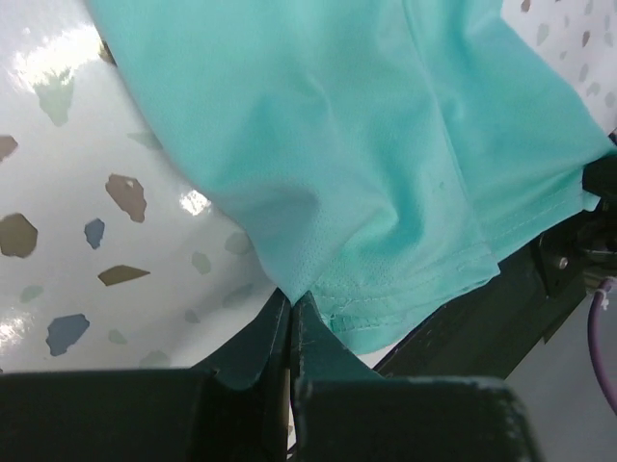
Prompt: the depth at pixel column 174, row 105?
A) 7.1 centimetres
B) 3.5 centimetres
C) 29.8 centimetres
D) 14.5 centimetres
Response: D)

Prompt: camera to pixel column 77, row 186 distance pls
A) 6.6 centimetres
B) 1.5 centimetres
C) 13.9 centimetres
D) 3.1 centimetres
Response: C)

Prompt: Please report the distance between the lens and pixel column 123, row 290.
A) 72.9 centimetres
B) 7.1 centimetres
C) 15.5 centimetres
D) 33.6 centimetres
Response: C)

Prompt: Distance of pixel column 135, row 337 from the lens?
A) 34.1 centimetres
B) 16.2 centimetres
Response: B)

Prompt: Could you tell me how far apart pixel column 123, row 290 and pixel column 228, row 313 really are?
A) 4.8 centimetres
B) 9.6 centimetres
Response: A)

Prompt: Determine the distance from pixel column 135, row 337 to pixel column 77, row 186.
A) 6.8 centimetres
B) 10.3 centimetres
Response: A)

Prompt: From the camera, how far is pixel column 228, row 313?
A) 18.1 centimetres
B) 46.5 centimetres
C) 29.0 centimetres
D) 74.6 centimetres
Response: A)

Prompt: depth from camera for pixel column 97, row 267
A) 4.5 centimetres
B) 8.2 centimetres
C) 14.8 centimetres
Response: C)

